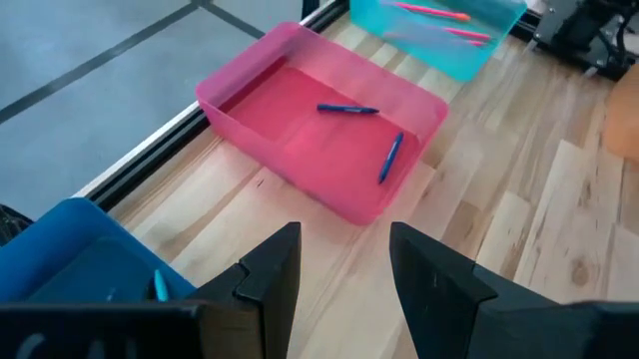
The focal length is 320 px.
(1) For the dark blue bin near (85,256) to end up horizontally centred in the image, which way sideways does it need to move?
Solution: right
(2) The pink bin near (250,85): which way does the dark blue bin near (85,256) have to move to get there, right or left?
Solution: right
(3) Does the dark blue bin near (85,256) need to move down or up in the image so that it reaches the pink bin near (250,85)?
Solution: up
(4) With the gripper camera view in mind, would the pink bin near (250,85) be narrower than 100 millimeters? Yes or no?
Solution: no
